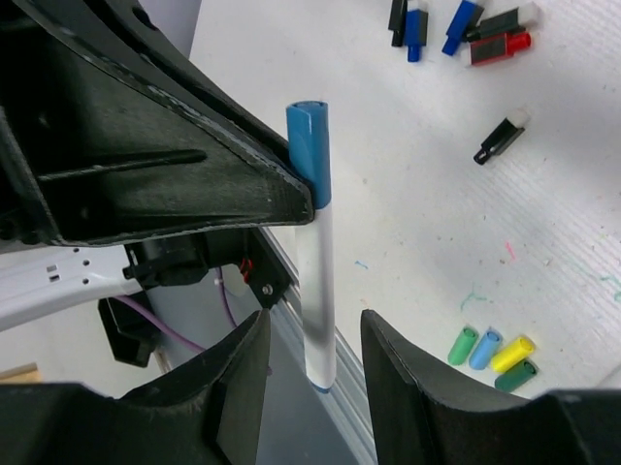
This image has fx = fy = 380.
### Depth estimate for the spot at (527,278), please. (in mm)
255 millimeters

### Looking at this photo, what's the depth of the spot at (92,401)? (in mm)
40 millimeters

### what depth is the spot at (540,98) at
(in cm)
23 centimeters

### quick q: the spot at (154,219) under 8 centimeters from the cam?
no

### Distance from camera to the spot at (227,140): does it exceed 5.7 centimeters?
yes

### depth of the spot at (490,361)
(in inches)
11 inches

